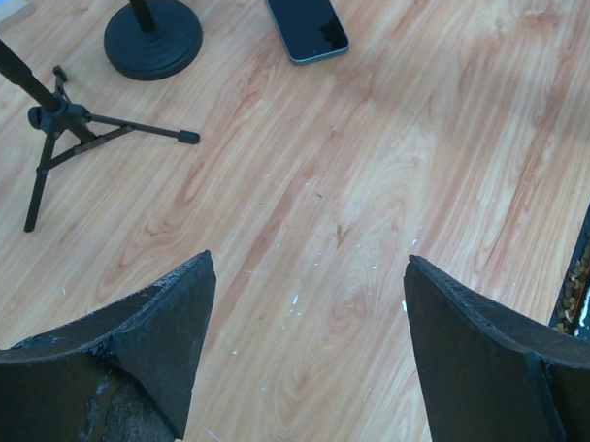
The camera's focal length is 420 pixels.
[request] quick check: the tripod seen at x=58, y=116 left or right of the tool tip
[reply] left
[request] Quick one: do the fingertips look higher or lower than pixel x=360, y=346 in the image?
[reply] higher
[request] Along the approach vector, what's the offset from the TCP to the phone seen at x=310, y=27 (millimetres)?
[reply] roughly 390 millimetres
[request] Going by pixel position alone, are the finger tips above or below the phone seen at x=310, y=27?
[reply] below
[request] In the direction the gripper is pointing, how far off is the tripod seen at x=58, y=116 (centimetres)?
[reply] roughly 22.0 centimetres
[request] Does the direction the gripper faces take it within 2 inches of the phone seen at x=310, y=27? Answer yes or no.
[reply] no
